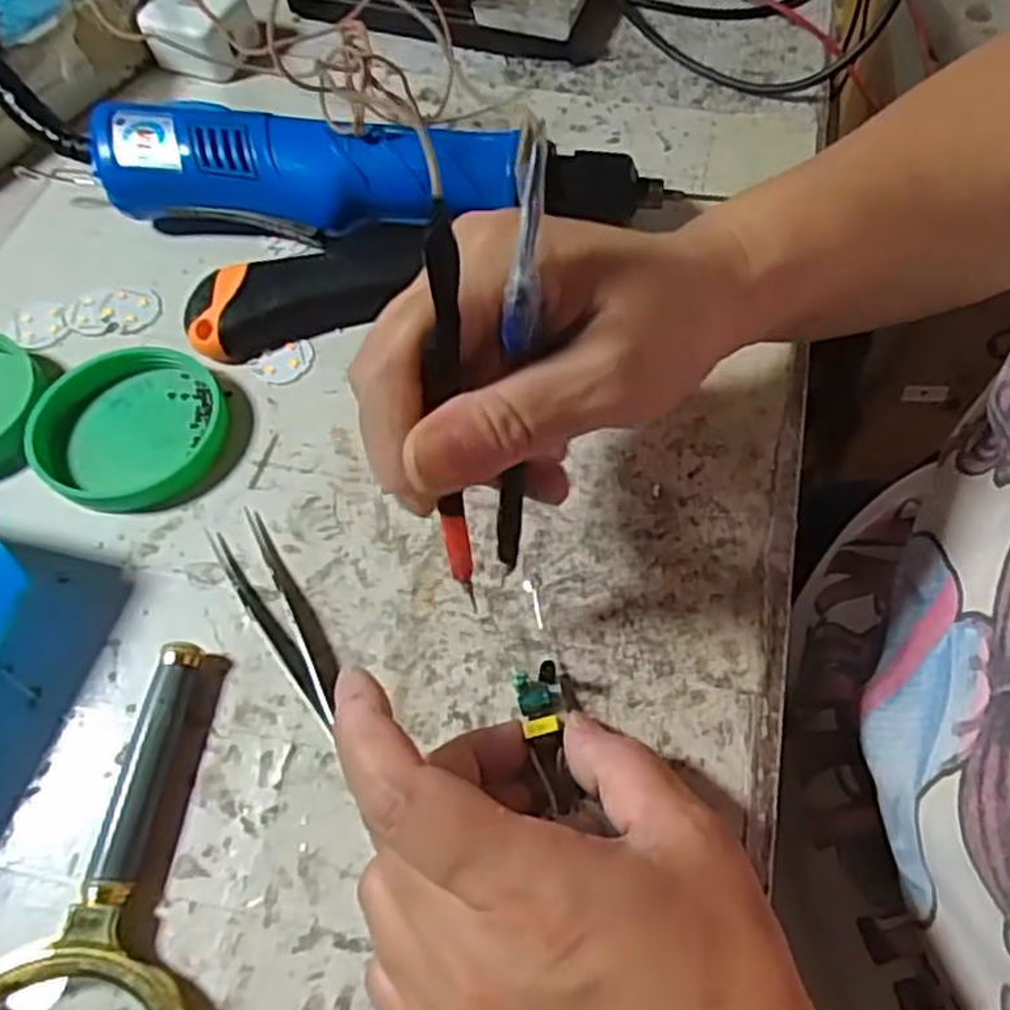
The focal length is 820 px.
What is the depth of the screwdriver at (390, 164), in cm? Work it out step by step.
Edges: (88, 140), (669, 192)
Physical span across the view ≈ 25.0 cm
Apparent span = √((669 - 88)² + (192 - 140)²) = 583 px
Distance = focal length × physical span / apparent span = 820 × 25.0 / 583 = 35.2 cm
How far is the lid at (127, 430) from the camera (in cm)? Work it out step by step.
Edges: (24, 431), (230, 431)
Physical span across the view ≈ 7.6 cm
Apparent span = 230 - 24 = 206 px
Distance = focal length × physical span / apparent span = 820 × 7.6 / 206 = 30.3 cm
